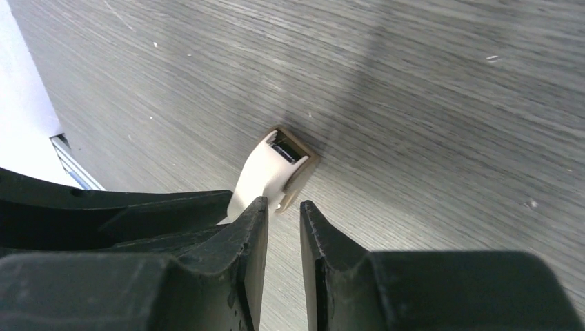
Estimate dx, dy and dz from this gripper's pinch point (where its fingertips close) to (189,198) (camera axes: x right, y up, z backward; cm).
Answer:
(-5.2, 0.2, -1.5)

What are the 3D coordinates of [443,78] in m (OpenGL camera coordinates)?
(0.054, 0.032, -0.104)

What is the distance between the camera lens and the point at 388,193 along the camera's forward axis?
0.464ft

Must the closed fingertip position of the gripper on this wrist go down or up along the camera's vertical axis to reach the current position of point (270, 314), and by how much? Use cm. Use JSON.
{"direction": "down", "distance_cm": 12.7}

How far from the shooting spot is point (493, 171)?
0.108m

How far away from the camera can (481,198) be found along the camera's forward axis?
4.53 inches

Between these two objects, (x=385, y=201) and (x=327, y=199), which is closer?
(x=385, y=201)

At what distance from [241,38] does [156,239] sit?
108mm

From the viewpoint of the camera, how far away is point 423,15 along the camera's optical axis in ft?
0.324

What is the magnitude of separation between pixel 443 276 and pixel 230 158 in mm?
187

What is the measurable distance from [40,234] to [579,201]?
21.2 centimetres

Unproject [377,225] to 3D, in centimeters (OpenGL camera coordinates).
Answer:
(4.6, -2.9, -15.4)

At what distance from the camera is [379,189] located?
144 millimetres

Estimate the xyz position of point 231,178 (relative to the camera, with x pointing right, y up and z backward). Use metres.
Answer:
(-0.043, -0.007, -0.222)

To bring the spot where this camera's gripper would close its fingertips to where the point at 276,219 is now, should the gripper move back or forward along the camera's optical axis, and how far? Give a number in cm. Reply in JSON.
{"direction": "forward", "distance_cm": 6.1}

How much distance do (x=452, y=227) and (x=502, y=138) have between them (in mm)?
45

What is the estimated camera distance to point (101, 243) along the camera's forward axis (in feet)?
0.496

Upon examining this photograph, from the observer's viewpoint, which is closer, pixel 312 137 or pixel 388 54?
pixel 388 54

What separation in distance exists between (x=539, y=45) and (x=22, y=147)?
2.218ft

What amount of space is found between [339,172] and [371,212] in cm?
2.6

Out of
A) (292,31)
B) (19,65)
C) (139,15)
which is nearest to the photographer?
(292,31)

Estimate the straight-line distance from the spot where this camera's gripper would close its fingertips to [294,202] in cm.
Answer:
4.0

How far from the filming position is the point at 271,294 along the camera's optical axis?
0.272 meters

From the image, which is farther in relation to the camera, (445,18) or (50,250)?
(50,250)

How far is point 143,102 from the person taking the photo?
9.91 inches

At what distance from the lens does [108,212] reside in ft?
0.473

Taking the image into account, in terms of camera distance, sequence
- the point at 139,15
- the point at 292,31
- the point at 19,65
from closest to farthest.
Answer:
the point at 292,31 → the point at 139,15 → the point at 19,65
